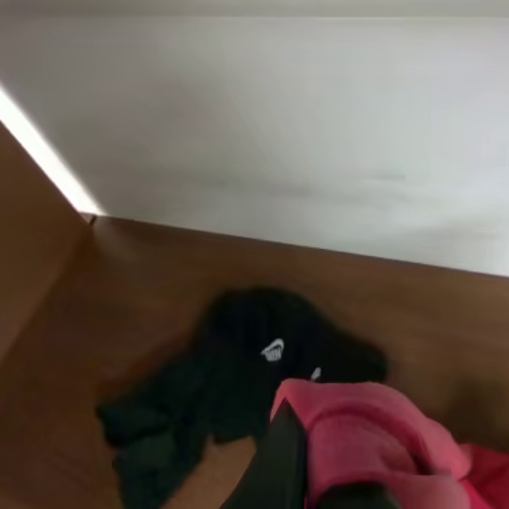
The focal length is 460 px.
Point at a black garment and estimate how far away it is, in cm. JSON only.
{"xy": [266, 341], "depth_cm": 59.1}
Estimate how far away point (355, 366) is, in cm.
56.5
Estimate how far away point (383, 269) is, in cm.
65.9
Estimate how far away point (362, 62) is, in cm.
41.6
